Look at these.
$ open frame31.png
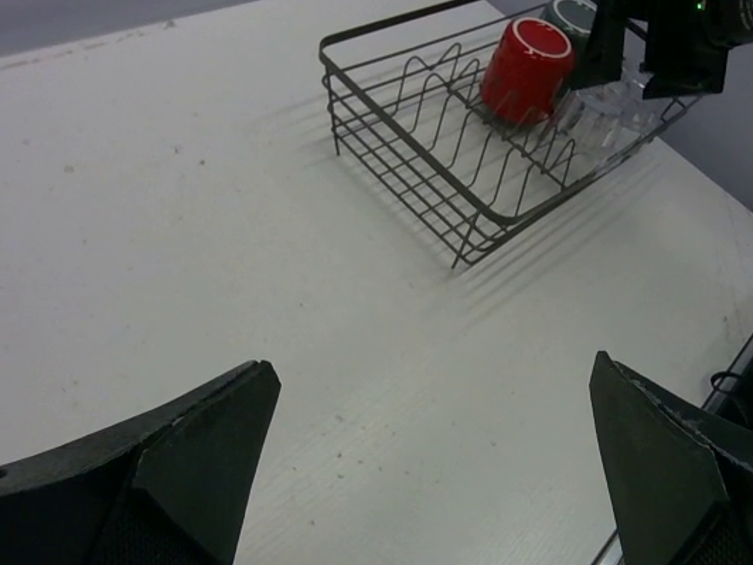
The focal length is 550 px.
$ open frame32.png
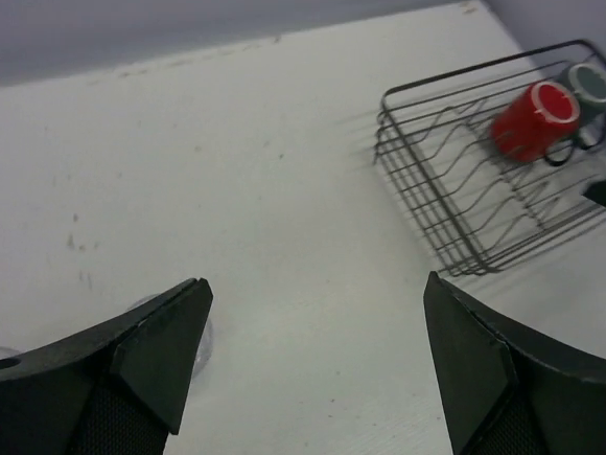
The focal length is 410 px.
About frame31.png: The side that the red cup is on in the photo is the right.
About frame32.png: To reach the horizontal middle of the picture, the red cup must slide left.
